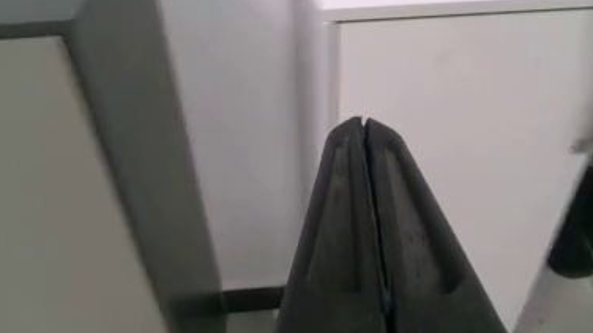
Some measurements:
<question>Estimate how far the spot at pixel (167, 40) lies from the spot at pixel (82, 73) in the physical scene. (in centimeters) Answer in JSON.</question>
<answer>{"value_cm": 24.6}</answer>
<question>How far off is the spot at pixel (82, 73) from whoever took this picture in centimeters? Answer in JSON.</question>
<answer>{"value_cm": 38.6}</answer>
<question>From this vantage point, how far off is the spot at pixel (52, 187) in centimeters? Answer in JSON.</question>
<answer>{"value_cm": 44.3}</answer>
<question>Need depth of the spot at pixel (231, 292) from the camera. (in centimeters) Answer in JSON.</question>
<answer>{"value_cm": 89.6}</answer>
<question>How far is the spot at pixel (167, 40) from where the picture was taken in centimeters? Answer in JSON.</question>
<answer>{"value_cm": 61.9}</answer>
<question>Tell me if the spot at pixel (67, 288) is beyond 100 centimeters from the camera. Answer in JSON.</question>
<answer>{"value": false}</answer>
